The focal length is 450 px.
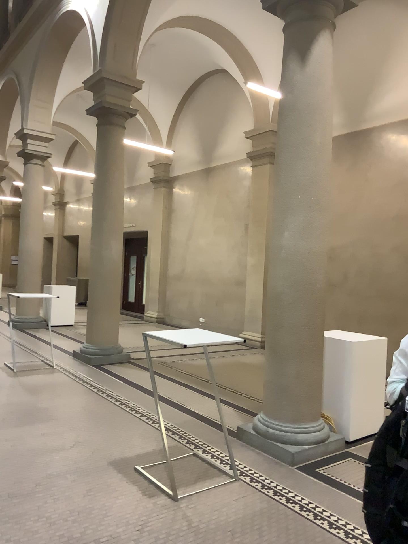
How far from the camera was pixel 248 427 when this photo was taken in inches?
167

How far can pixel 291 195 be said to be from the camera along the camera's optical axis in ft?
13.5

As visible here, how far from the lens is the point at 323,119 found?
406 cm

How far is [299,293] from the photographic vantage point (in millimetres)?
4059

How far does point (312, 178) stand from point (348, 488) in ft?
8.33

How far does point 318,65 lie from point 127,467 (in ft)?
12.5

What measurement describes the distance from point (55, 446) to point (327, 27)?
4.45 metres

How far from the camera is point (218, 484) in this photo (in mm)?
3416

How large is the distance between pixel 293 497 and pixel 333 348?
164 cm

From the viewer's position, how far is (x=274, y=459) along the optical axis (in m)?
3.88

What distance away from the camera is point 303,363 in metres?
4.07

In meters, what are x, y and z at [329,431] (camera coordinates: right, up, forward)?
(1.18, -1.55, 4.24)

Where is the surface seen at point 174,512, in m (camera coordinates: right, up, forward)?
(-0.19, -1.63, 3.01)

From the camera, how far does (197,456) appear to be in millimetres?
3875

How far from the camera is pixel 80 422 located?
4480mm

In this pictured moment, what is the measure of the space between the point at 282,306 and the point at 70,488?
7.41ft

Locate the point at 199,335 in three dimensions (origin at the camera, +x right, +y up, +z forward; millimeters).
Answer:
(-26, -540, 3512)
